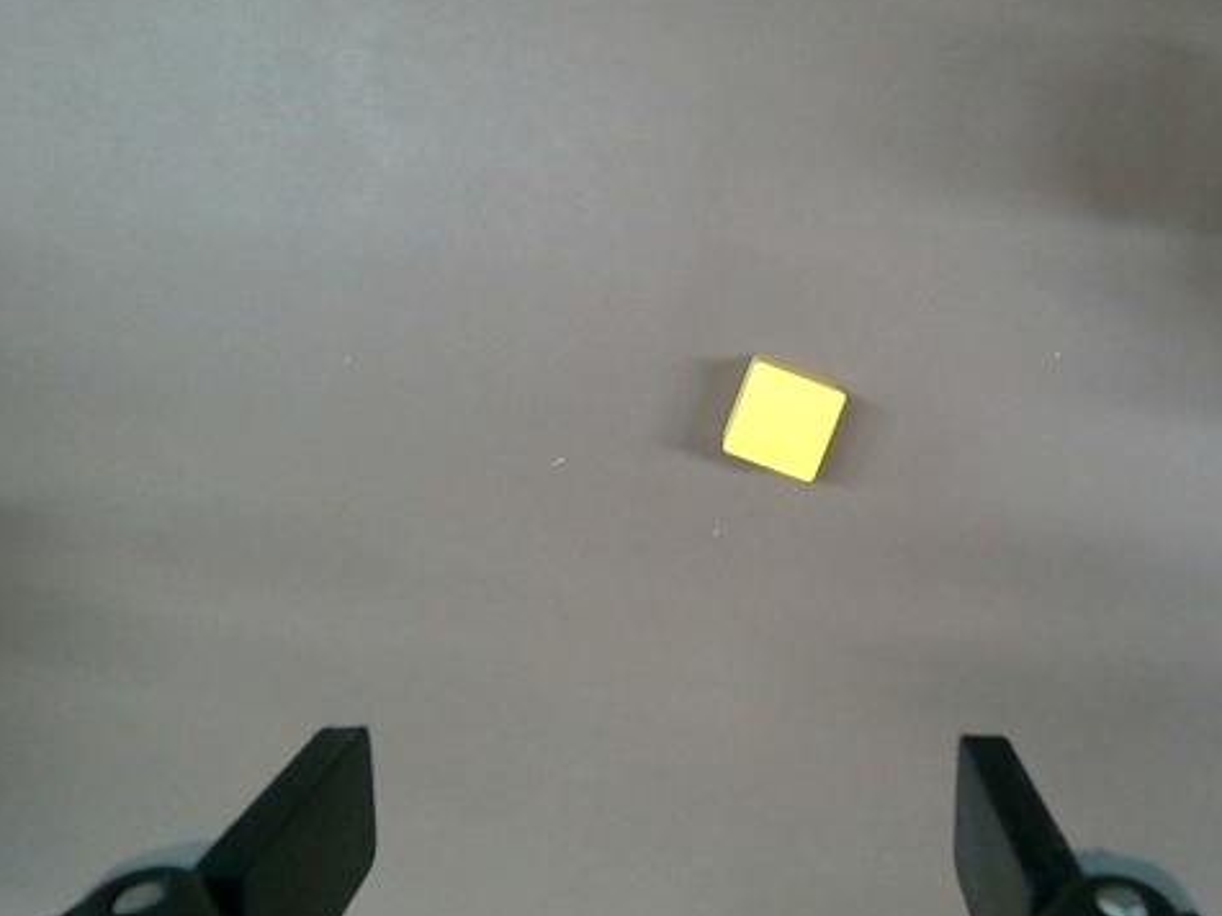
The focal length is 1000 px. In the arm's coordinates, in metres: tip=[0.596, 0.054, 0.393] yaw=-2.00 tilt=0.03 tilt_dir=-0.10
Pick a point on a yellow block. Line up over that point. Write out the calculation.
Yellow block: pixel (788, 412)
Spot straight below the gripper: (721, 444)
Error right in the picture ~ 0.036 m
Error up in the picture ~ 0.022 m
Picture right, in the arm's axes = (cos(yaw), sin(yaw)) = (cos(-2.00), sin(-2.00)) = (-0.416, -0.909)
Picture up, in the arm's axes = (-sin(yaw), cos(yaw)) = (0.909, -0.416)
Move = error right * picture right + error up * picture up = 0.036 * (-0.416, -0.909) + 0.022 * (0.909, -0.416) = (0.005, -0.042) m
Goal = tip + move = (0.596, 0.054) + (0.005, -0.042) = (0.601, 0.012) m
Distance to move = sqrt(0.005**2 + (-0.042)**2) = 0.042 m
Already lined up (within 0.02 m)? 0.042 >= 0.02, so no
